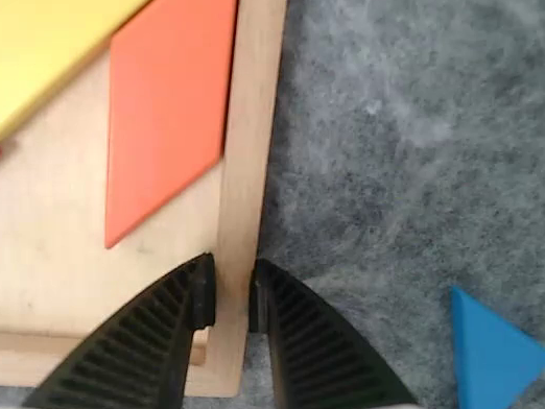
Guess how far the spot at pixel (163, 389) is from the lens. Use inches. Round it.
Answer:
3 inches
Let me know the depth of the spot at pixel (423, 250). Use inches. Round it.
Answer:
5 inches
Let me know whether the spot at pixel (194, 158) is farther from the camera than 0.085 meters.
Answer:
yep
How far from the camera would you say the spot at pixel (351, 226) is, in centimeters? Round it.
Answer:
12 centimeters
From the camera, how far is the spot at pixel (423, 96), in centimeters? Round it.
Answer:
12 centimeters
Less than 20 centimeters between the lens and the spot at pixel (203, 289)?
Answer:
yep
